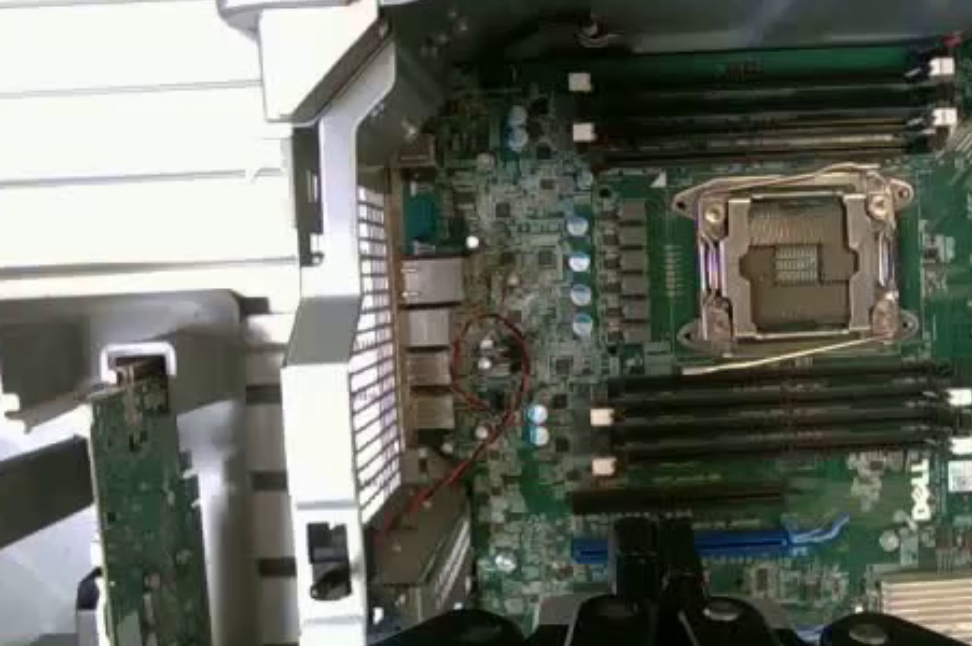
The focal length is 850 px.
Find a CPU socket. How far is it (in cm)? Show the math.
Location: (798, 246)
Endpoints: (700, 265), (894, 252)
Apparent size = sqrt((894 - 700)^2 + (265 - 252)^2) = 194 px
Physical size: about 8.1 cm
Depth = focal length * physical size / apparent size = 850 * 8.1 / 194 = 35.5 cm
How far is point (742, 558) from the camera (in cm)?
36.1
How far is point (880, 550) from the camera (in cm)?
36.2
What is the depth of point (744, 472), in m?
0.360
